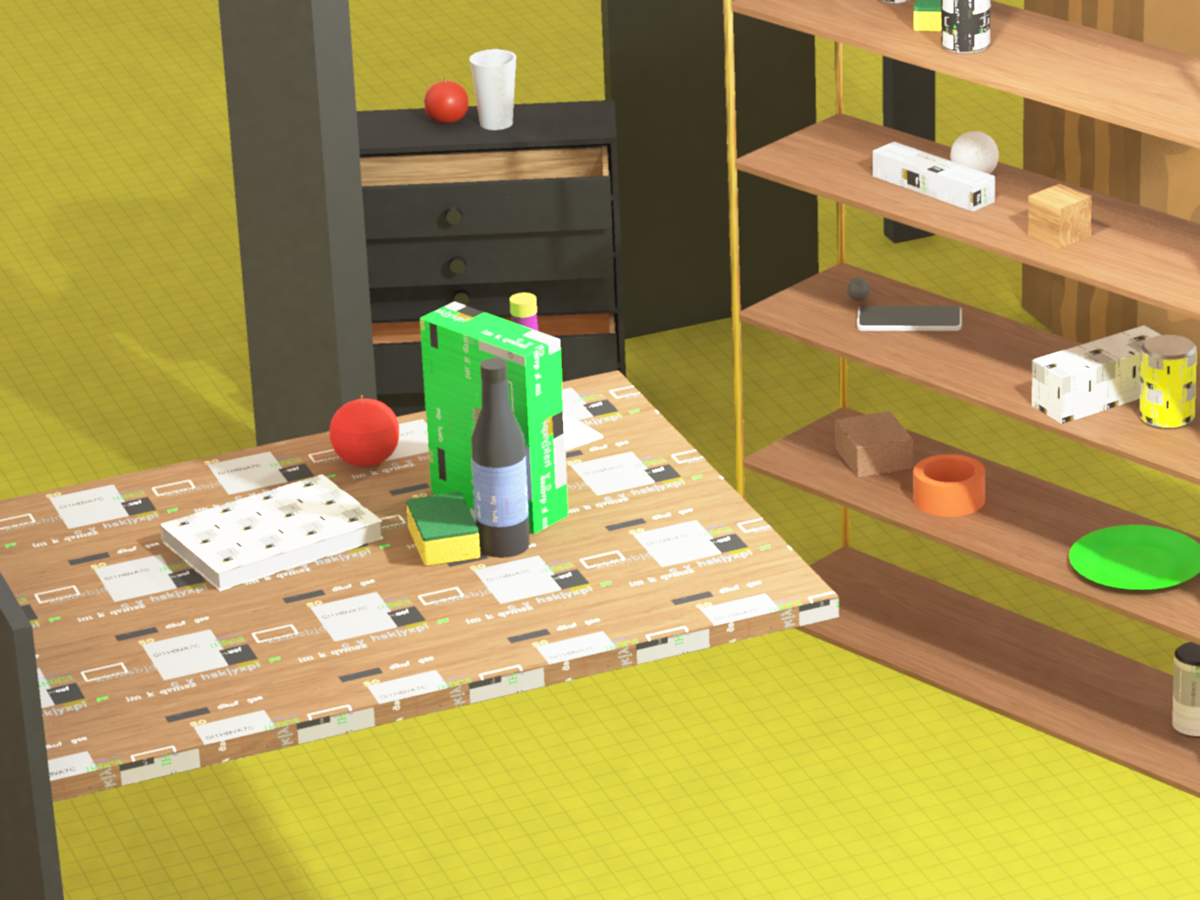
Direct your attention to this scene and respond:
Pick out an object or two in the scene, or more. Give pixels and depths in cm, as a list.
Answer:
- book (271,532): 466.3 cm
- bottle (499,468): 458.5 cm

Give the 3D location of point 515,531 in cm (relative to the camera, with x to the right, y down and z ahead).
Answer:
(-9.6, 9.3, 462.6)

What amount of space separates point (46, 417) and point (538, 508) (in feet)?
7.480

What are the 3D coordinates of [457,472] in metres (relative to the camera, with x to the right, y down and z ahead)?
(-0.166, 0.026, 4.739)

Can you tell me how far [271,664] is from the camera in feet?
14.558

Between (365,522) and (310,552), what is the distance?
77 mm

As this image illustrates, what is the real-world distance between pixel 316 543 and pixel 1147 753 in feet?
5.021

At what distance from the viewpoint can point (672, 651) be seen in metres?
4.474

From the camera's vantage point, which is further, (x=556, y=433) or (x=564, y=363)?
(x=564, y=363)

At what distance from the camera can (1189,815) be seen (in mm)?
5541

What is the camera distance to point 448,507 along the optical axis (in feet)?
15.323

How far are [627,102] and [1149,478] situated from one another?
3.574 ft

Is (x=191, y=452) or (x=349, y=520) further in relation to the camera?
(x=191, y=452)

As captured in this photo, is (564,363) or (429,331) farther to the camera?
(564,363)

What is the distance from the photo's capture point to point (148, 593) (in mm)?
4593

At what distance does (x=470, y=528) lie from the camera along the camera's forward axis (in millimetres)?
4622

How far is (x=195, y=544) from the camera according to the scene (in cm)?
464.4

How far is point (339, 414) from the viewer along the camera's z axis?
4830 millimetres
